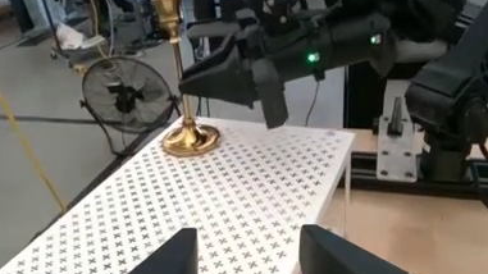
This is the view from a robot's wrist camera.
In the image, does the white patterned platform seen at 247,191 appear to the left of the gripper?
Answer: No
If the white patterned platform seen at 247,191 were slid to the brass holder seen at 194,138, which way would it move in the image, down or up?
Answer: Up
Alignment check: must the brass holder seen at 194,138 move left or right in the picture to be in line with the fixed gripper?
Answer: Right
